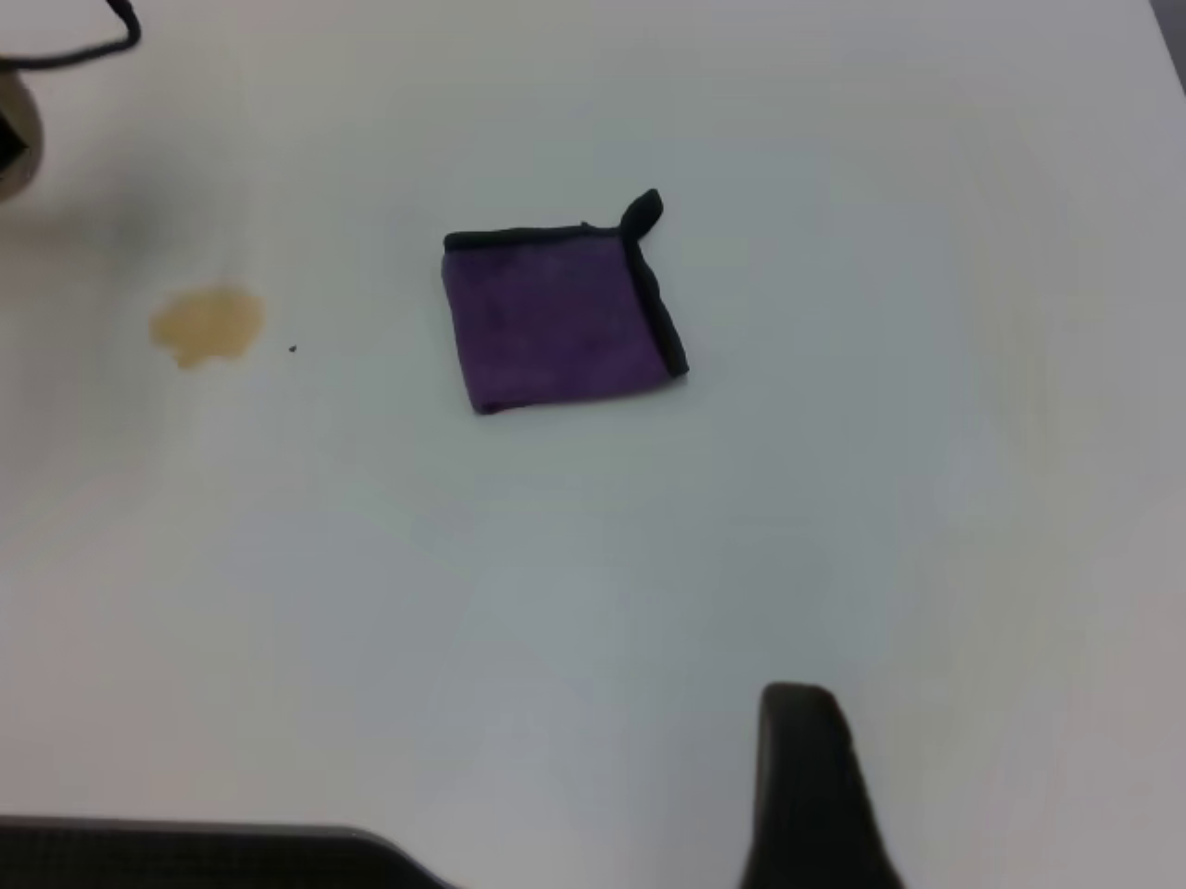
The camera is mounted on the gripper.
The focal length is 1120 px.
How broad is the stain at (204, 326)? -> Approximately 5.8 cm.
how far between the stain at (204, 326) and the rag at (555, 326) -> Looks like 18.3 cm.
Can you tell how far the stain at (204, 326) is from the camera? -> The camera is 59.3 cm from the stain at (204, 326).
